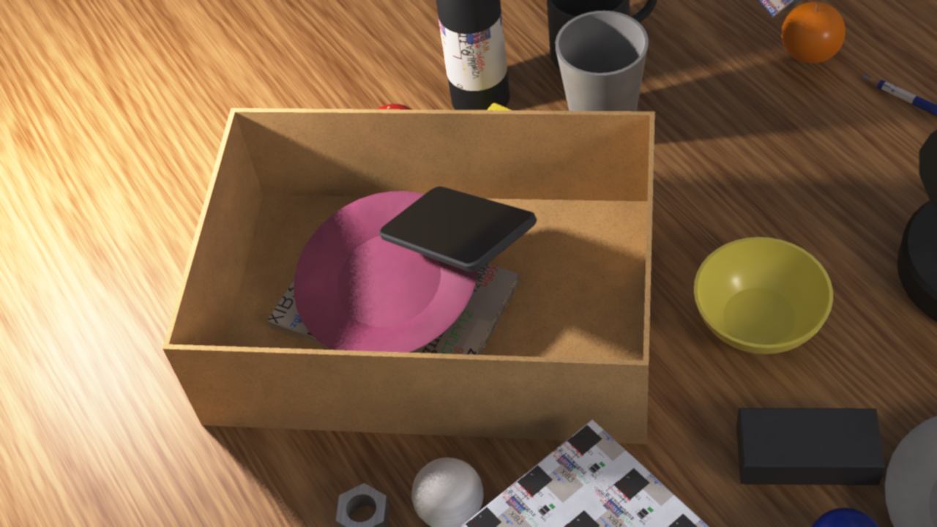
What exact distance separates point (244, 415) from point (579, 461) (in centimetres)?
29.3

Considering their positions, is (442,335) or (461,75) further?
(461,75)

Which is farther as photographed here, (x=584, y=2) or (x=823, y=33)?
(x=584, y=2)

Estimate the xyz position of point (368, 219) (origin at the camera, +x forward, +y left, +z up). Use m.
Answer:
(1.197, 0.091, 0.040)

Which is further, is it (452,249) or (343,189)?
(343,189)

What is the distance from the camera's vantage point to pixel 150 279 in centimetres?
123.1

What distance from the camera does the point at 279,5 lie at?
1447mm

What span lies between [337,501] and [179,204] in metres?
0.374

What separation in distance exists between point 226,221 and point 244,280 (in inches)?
2.81

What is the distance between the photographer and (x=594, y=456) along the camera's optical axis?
100.8cm

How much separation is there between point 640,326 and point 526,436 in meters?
0.146

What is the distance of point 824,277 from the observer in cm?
110.8

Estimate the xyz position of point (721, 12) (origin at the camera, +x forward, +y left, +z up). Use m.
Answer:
(1.373, -0.265, 0.263)

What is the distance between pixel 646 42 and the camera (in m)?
1.198

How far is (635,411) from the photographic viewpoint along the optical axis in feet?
3.402

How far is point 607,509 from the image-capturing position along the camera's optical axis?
38.58 inches

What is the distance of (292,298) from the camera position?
1.182 m
